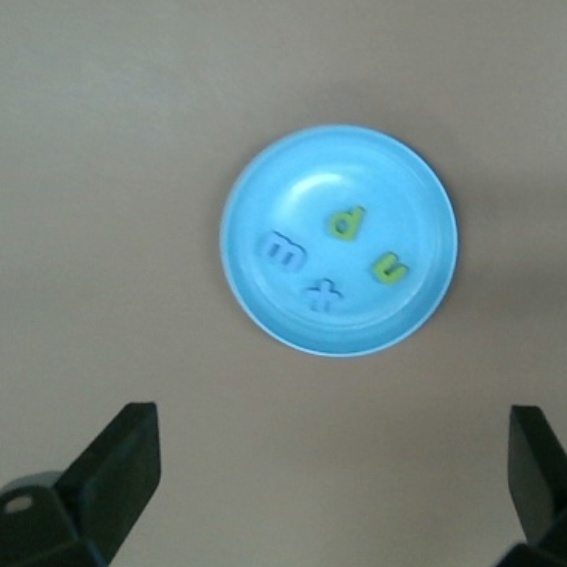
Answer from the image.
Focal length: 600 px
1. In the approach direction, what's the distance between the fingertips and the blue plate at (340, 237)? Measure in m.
0.365
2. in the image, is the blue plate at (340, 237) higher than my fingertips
yes
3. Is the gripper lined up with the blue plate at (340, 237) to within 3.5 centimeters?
yes
